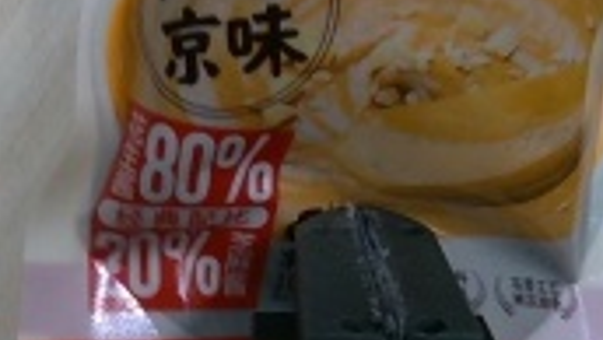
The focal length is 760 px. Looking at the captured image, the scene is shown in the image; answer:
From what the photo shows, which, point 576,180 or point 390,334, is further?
point 576,180

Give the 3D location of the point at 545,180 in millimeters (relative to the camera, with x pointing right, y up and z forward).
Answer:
(36, -2, 115)

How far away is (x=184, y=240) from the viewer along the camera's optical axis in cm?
10.6

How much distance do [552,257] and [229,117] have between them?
0.054 meters

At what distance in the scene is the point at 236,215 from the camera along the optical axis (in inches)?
4.13

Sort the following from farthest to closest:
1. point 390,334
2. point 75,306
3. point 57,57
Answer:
point 57,57, point 75,306, point 390,334

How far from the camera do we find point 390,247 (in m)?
0.088

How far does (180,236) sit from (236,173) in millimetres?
12

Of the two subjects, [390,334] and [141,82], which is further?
[141,82]

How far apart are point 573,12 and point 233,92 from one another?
0.050 metres

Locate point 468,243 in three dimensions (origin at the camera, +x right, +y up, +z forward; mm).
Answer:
(24, -11, 111)

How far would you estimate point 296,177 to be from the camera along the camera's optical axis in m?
0.106

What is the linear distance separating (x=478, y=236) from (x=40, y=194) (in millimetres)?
67

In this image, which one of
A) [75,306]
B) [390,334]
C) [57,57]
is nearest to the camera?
[390,334]

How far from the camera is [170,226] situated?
0.106 metres

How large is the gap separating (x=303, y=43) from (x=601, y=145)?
50mm

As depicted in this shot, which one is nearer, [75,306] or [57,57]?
[75,306]

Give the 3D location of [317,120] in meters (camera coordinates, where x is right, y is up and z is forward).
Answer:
(0.002, 0.007, 0.110)

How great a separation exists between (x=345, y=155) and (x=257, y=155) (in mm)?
12

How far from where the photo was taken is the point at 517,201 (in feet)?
0.377

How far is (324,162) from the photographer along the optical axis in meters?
0.107

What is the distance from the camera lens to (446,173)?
112 mm

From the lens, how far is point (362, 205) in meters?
0.103
